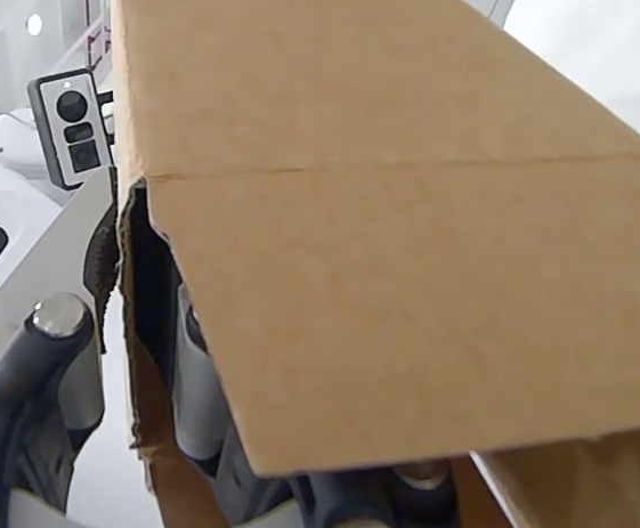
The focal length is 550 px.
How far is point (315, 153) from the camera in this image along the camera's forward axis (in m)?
0.089

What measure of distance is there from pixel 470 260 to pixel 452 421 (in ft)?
0.076

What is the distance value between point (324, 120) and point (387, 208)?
2.0cm

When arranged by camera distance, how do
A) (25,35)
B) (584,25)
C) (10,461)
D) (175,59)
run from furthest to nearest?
(25,35) → (584,25) → (175,59) → (10,461)

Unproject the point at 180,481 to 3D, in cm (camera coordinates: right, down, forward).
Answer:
(-2.7, 4.3, 11.1)

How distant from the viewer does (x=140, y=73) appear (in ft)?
0.303

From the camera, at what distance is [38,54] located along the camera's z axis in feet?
16.609

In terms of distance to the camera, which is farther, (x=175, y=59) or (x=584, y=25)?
(x=584, y=25)

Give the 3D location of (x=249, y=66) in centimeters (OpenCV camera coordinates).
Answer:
(-1.3, -3.6, 10.0)

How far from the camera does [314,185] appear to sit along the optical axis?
0.085 meters

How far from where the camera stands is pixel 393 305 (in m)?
0.076

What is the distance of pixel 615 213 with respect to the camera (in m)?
0.095

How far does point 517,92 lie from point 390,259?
53mm

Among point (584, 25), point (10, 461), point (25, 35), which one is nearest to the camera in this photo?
point (10, 461)

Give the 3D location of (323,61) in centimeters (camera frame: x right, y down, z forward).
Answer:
(0.1, -3.9, 10.6)

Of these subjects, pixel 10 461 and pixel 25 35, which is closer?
pixel 10 461

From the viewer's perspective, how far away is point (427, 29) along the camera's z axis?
0.397ft

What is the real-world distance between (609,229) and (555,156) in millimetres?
15

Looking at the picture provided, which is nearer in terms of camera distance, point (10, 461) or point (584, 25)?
point (10, 461)

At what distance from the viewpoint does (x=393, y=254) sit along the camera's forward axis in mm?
81

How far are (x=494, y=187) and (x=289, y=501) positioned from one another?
0.180 ft

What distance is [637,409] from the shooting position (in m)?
0.075
